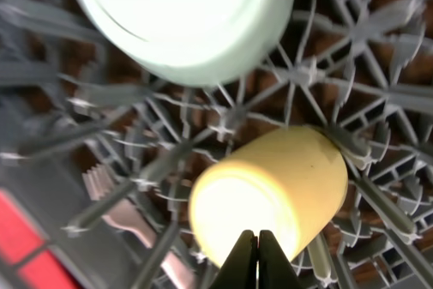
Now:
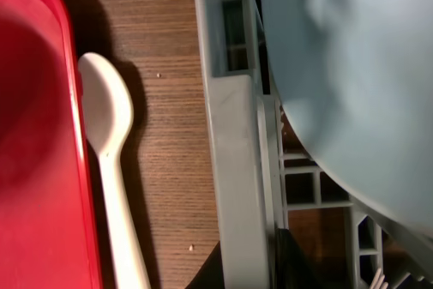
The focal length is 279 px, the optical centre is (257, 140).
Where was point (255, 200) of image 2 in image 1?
moved
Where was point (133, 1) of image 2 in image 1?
out of view
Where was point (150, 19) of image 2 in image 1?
out of view
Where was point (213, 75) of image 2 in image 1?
moved
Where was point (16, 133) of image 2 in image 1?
out of view
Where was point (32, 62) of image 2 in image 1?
out of view
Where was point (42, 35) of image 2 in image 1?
out of view
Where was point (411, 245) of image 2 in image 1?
[176, 98]
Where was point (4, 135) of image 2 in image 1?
out of view
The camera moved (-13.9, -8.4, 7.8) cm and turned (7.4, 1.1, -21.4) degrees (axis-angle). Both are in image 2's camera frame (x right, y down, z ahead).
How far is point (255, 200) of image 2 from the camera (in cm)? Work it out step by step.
In image 1: it moved, so can't triangulate
Estimated depth ~ 6.2 cm
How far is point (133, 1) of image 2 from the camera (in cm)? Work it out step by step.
In image 1: out of view, so can't triangulate
Estimated depth ~ 15.8 cm
